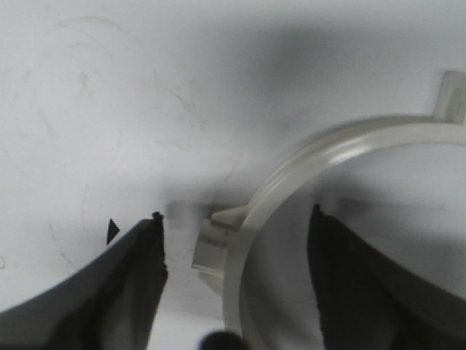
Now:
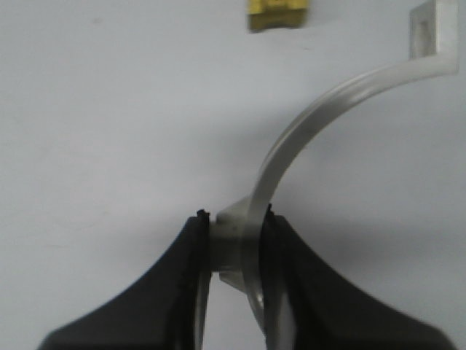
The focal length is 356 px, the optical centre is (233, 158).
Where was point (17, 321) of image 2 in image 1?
out of view
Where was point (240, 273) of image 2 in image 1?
moved
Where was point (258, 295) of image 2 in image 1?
moved
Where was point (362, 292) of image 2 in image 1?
on the gripper
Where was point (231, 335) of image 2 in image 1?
out of view
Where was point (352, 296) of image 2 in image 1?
on the gripper
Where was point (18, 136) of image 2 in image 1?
[189, 131]
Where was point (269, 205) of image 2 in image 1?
moved
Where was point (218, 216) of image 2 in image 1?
moved
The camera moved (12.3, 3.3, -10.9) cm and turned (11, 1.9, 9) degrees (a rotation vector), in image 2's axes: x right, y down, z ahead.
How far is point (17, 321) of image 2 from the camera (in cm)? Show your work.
Same point in image 1: out of view, so can't triangulate
Estimated depth ≈ 23.8 cm
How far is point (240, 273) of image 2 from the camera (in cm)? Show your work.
Same point in image 1: it moved, so can't triangulate
Estimated depth ≈ 12.8 cm
